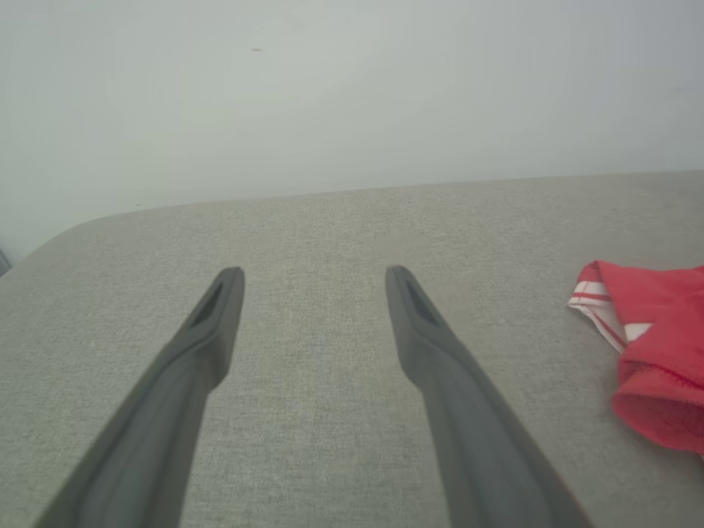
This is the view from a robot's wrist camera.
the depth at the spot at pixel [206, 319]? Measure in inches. About 3.3 in
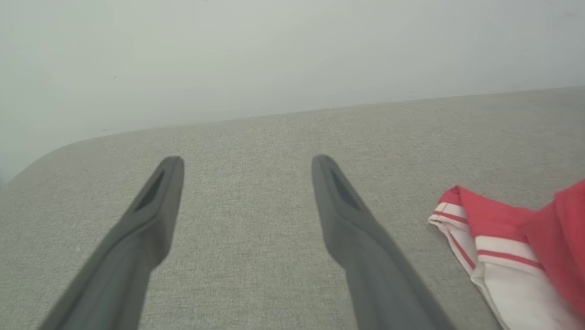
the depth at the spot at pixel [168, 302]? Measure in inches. About 8.9 in
